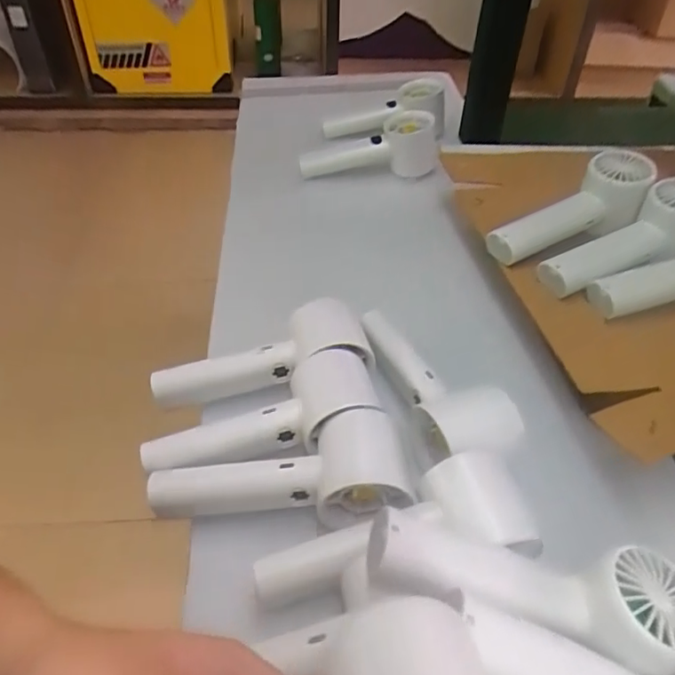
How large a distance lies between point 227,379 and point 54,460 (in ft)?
7.036

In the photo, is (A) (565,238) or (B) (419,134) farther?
(B) (419,134)

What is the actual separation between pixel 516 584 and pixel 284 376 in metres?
0.219

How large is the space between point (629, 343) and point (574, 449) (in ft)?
0.300

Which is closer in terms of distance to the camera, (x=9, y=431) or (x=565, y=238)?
(x=565, y=238)

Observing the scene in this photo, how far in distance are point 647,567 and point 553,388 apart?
15.6cm

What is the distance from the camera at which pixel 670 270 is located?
44.1 centimetres

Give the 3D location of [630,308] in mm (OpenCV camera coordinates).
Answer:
(223, -22, 428)

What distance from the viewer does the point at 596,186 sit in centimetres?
49.7

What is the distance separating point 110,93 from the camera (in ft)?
6.569

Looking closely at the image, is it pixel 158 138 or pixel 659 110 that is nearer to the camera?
pixel 659 110

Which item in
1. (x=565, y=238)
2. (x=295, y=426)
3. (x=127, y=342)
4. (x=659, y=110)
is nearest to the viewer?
(x=295, y=426)

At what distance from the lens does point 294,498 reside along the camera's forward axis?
0.350 metres

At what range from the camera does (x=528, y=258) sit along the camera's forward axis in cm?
48.0

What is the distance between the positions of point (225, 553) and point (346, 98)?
0.747m

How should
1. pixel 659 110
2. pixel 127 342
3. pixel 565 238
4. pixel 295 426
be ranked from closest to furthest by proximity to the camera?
pixel 295 426 → pixel 565 238 → pixel 659 110 → pixel 127 342

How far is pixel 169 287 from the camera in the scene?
1.892m

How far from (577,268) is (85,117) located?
2214 mm

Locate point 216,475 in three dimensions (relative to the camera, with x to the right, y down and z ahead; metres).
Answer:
(-0.076, 0.086, 0.350)

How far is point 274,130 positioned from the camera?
981 mm

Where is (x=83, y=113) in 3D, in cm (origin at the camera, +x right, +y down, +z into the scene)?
(-97.3, -86.0, 215.8)

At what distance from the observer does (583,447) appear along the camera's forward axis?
0.386m

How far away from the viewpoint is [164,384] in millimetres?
411
